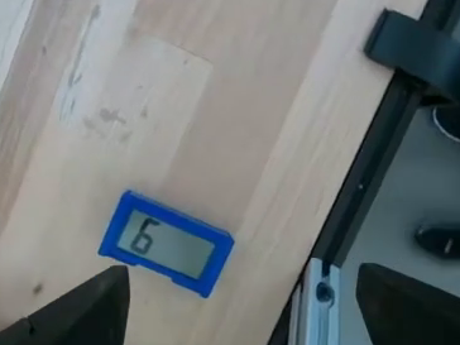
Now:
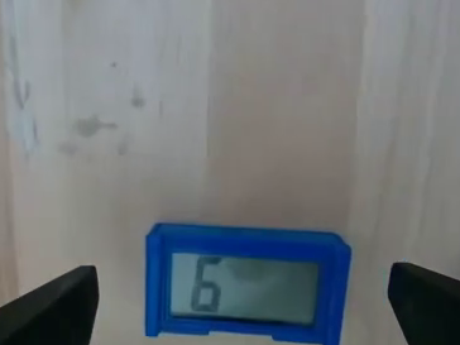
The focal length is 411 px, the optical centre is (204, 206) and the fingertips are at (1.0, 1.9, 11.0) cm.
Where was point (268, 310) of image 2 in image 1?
[175, 263]
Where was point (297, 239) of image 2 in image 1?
[207, 228]
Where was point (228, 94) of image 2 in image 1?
[197, 132]
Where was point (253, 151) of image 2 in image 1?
[200, 169]
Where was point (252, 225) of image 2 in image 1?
[184, 212]
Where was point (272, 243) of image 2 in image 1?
[193, 225]
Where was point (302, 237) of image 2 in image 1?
[210, 228]
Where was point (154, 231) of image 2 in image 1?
[126, 194]
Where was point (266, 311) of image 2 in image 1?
[173, 263]
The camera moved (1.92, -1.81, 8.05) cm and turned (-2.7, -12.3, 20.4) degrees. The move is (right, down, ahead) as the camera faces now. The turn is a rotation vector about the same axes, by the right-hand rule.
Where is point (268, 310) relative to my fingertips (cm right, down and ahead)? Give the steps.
In image 1: (175, 263)
Lens distortion: small
Corrected for the turn = (175, 263) rotated by (2.7, 12.3, -20.4) degrees = (280, 235)
Disparity in y = 235 - 310 = -75 px
Pixels from centre = 235 - 206 = 29 px
Depth = (focal length * move down - pixels from centre * move ahead) / disparity = (411 * (-1.81) - 29 * 8.05) / (-75) = (-743.91 - 233.45) / (-75) = -977.36 / (-75) = 13.0 cm
Right of the camera = (x - centre x) * depth / focal length = (268 - 204) * 13.0 / 411 = 2.0 cm
Down from the camera = (y - centre y) * depth / focal length = (310 - 206) * 13.0 / 411 = 3.3 cm
Offset = (right, down, depth) - fingertips = (2.0, 3.3, 13.0) - (1.0, 1.9, 11.0) = (1.0, 1.4, 2.0) cm
Is that point where the fingertips would close? no
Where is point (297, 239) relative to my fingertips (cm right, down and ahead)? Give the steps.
In image 1: (207, 228)
Lens distortion: small
Corrected for the turn = (207, 228) rotated by (2.7, 12.3, -20.4) degrees = (299, 191)
Disparity in y = 191 - 239 = -48 px
Pixels from centre = 191 - 206 = -15 px
Depth = (focal length * move down - pixels from centre * move ahead) / disparity = (411 * (-1.81) - (-15) * 8.05) / (-48) = (-743.91 - (-120.75)) / (-48) = -623.16 / (-48) = 13.0 cm
Right of the camera = (x - centre x) * depth / focal length = (297 - 204) * 13.0 / 411 = 2.9 cm
Down from the camera = (y - centre y) * depth / focal length = (239 - 206) * 13.0 / 411 = 1.0 cm
Offset = (right, down, depth) - fingertips = (2.9, 1.0, 13.0) - (1.0, 1.9, 11.0) = (1.9, -0.9, 2.0) cm
Is that point where the fingertips would close? no
